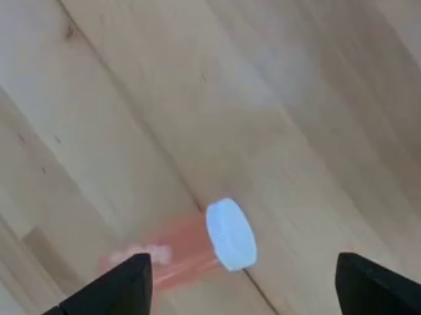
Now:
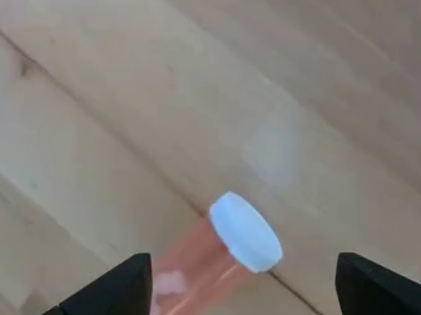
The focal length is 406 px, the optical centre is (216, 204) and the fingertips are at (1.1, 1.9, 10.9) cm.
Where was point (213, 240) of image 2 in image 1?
[203, 235]
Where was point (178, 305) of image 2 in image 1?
[163, 276]
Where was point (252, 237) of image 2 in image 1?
[234, 239]
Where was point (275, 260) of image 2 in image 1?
[248, 263]
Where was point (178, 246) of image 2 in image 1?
[171, 227]
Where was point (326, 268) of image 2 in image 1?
[289, 271]
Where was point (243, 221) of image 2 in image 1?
[230, 224]
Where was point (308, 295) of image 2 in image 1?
[268, 291]
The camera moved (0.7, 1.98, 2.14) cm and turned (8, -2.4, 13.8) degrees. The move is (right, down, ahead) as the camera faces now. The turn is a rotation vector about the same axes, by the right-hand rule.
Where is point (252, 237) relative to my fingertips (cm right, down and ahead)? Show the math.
Same point in image 1: (234, 239)
Lens distortion: small
Without the rotation = (234, 239) rotated by (-8, 2.4, -13.8) degrees = (266, 289)
Disparity in y = 289 − 237 = 52 px
Pixels from centre = 289 − 204 = 85 px
Depth = (focal length × move down − pixels from centre × move ahead) ÷ disparity = (406 × 1.98 − 85 × 2.14) ÷ 52 = (803.88 − 181.9) ÷ 52 = 621.98 ÷ 52 = 12.0 cm
Right of the camera = (x − centre x) × depth ÷ focal length = (252 − 216) × 12.0 ÷ 406 = 1.1 cm
Down from the camera = (y − centre y) × depth ÷ focal length = (237 − 204) × 12.0 ÷ 406 = 1.0 cm
From the fingertips = (right, down, depth) − fingertips = (1.1, 1.0, 12.0) − (1.1, 1.9, 10.9) = (0.0, -0.9, 1.1) cm
Would the fingertips close on that exact spot? maybe
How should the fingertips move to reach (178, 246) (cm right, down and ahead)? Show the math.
Same point in image 1: (171, 227)
Lens distortion: small
Without the rotation = (171, 227) rotated by (-8, 2.4, -13.8) degrees = (201, 292)
Disparity in y = 292 − 246 = 46 px
Pixels from centre = 292 − 204 = 88 px
Depth = (focal length × move down − pixels from centre × move ahead) ÷ disparity = (406 × 1.98 − 88 × 2.14) ÷ 46 = (803.88 − 188.32) ÷ 46 = 615.56 ÷ 46 = 13.4 cm
Right of the camera = (x − centre x) × depth ÷ focal length = (178 − 216) × 13.4 ÷ 406 = -1.3 cm
Down from the camera = (y − centre y) × depth ÷ focal length = (246 − 204) × 13.4 ÷ 406 = 1.4 cm
From the fingertips = (right, down, depth) − fingertips = (-1.3, 1.4, 13.4) − (1.1, 1.9, 10.9) = (-2.4, -0.5, 2.5) cm
Would the fingertips close on that exact spot? no
